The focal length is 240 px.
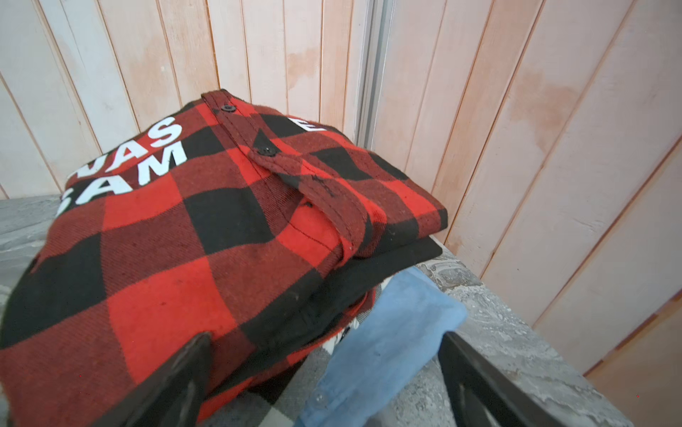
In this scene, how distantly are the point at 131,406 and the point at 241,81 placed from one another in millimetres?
441

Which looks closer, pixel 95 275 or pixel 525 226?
pixel 95 275

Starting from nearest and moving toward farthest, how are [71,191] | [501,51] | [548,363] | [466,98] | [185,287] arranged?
[185,287]
[71,191]
[548,363]
[501,51]
[466,98]

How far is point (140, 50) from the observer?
1.173ft

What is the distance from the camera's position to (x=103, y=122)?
0.383 meters

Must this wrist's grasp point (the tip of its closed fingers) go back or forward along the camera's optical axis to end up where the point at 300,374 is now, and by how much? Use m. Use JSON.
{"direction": "forward", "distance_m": 0.078}

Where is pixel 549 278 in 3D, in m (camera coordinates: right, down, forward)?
(0.216, 0.062, 0.232)

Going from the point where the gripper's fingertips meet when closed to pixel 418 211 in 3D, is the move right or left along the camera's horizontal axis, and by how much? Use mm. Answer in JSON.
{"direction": "right", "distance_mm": 63}

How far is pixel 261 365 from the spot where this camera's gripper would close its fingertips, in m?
0.044

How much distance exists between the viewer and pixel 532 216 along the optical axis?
24.0 centimetres

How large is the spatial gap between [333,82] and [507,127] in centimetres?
30.2

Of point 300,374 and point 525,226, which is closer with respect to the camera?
point 300,374

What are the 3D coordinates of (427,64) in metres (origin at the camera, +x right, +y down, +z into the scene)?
(0.145, -0.199, 0.347)

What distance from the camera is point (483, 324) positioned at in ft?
0.760

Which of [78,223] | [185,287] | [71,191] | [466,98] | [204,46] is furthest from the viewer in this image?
[204,46]

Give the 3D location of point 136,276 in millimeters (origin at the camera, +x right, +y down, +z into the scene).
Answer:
(-93, 30, 116)

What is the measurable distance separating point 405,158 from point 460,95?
0.136 m

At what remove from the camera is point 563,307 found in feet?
0.739

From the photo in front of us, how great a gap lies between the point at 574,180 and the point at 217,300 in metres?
0.288

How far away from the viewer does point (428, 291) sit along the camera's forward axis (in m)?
0.247

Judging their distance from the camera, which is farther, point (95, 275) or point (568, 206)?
point (568, 206)

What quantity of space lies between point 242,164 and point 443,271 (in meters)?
0.254

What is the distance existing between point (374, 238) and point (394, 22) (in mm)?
405

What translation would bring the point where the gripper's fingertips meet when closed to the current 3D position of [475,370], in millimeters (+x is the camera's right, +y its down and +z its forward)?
(45, -5, -22)

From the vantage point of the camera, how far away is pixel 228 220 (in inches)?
5.55

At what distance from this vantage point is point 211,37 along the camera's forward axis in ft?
1.221

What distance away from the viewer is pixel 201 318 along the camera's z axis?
105 mm
